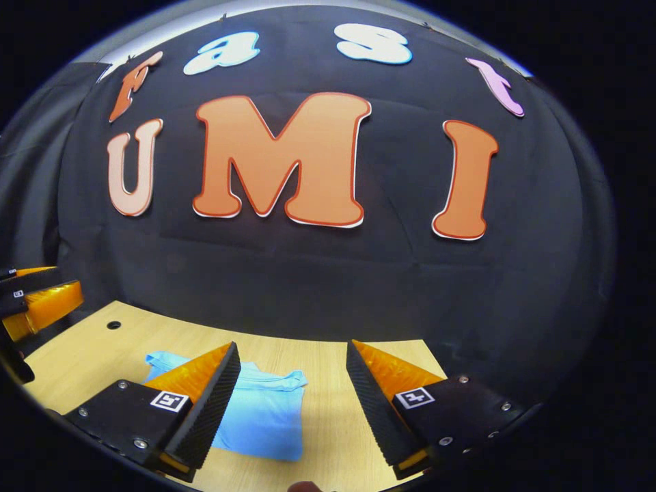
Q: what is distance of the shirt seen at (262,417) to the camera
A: Close to 259 millimetres.
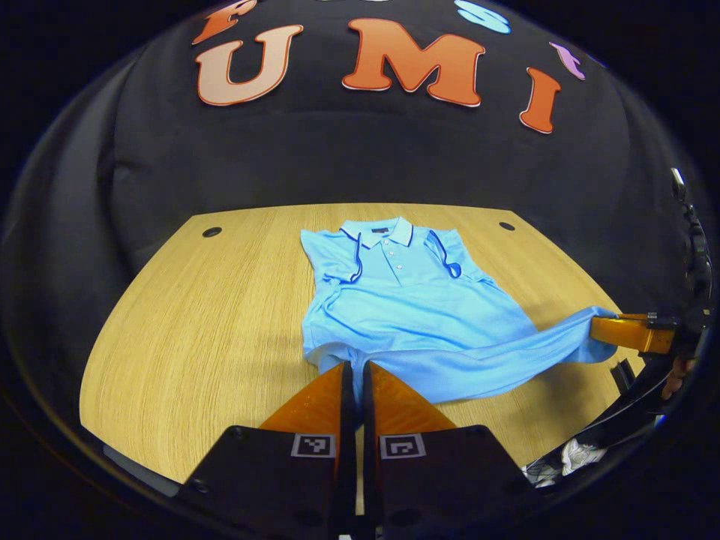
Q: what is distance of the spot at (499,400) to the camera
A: Close to 207 millimetres.
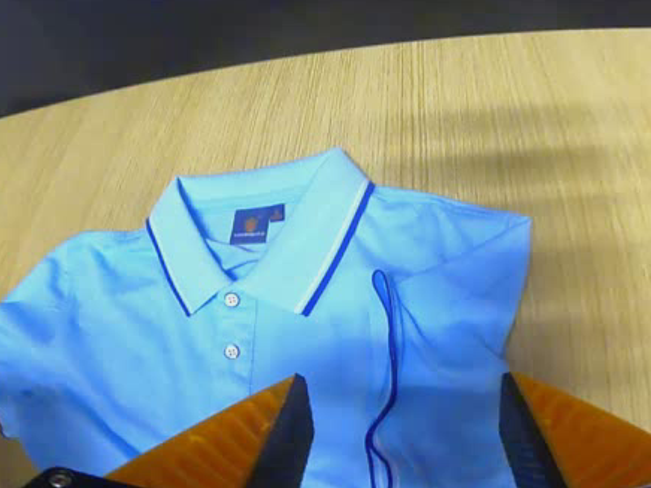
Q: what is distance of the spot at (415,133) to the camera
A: Close to 312 millimetres.
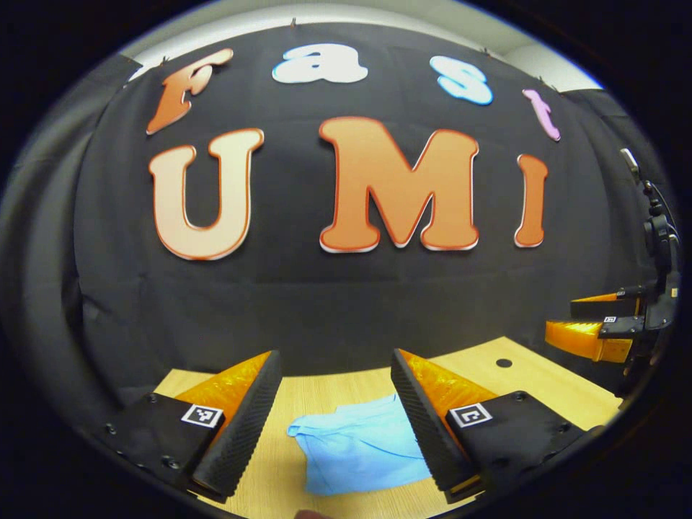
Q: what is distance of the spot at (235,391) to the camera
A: Close to 84 millimetres.
